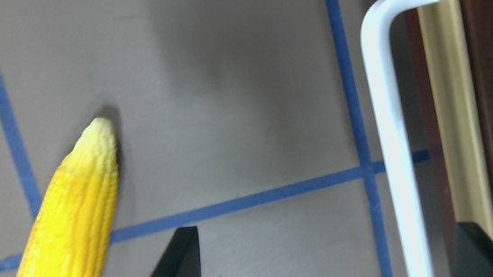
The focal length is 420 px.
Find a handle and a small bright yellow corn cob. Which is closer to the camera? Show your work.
Handle: pixel (375, 32), depth ≈ 16.9 cm
Small bright yellow corn cob: pixel (65, 253), depth ≈ 26.5 cm
Comparison: 16.9 < 26.5
Answer: handle
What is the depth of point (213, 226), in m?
0.319
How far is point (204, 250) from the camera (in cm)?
32.0
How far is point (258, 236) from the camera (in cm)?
32.7
